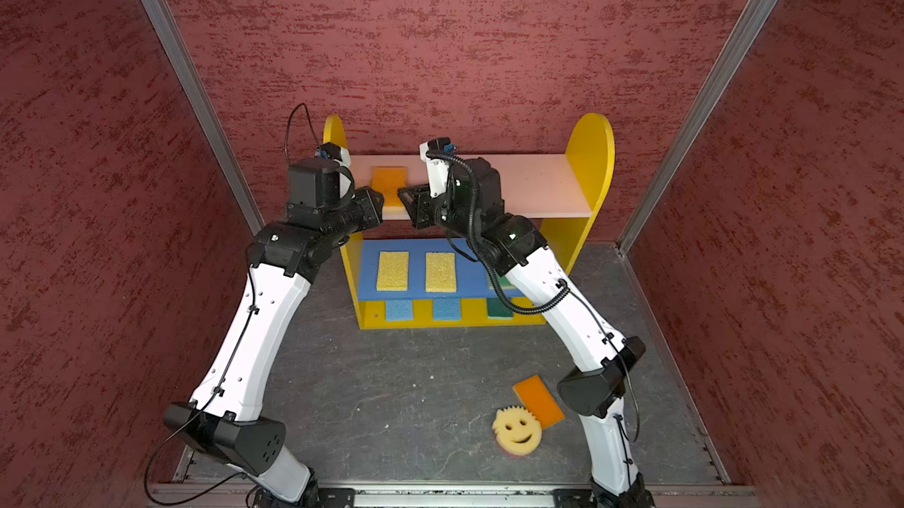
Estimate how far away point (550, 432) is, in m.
0.855
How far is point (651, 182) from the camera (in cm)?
108.3
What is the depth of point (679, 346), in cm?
101.0
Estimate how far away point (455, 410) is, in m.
0.890
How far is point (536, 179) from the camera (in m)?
0.796
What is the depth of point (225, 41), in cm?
81.8
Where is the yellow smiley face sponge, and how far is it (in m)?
(515, 430), 0.824 m
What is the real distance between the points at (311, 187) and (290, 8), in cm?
52.9
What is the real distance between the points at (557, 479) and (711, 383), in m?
0.446
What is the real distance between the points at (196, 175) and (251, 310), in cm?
64.8
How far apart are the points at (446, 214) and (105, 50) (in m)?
0.661
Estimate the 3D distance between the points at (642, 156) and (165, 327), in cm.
124.9
